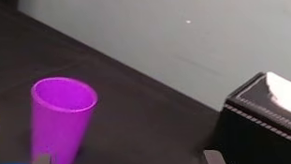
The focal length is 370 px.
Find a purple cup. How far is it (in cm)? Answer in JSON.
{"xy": [61, 117], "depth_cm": 34.0}
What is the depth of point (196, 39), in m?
0.844
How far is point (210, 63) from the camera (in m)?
0.833
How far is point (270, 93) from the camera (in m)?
0.435
